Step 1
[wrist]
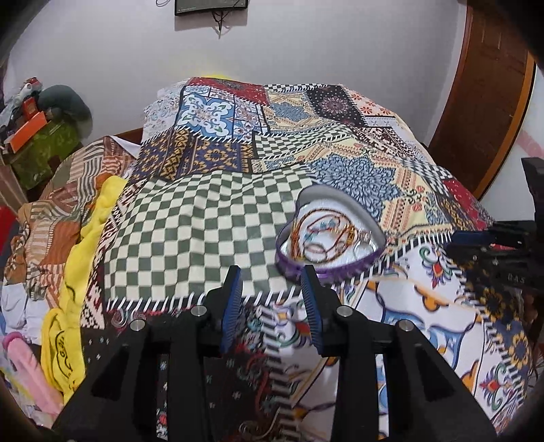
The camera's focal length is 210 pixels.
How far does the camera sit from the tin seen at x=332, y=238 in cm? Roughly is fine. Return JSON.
{"answer_cm": 19}
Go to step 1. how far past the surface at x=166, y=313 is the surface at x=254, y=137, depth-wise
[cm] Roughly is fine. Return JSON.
{"answer_cm": 25}
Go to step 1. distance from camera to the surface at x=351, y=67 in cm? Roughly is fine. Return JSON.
{"answer_cm": 110}
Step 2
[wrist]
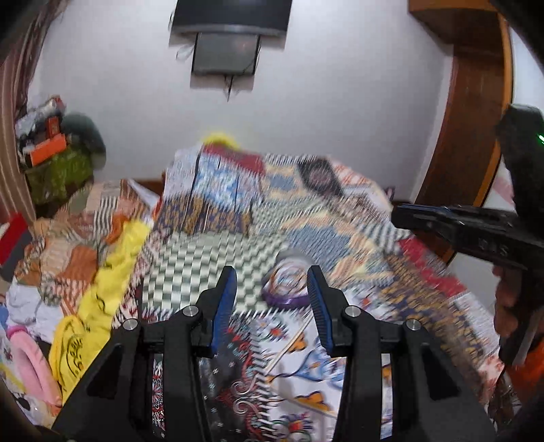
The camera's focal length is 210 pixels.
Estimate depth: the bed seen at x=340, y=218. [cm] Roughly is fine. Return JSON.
{"answer_cm": 48}
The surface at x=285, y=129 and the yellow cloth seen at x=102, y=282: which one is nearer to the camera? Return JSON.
{"answer": "yellow cloth seen at x=102, y=282"}
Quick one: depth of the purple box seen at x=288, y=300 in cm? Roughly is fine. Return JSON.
{"answer_cm": 28}
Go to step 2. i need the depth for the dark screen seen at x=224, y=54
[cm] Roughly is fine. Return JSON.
{"answer_cm": 95}
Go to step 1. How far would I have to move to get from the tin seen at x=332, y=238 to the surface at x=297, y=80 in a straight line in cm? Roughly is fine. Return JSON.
{"answer_cm": 133}
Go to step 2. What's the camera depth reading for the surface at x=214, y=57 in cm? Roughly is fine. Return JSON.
{"answer_cm": 95}
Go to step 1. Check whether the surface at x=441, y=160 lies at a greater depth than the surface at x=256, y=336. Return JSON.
{"answer": true}
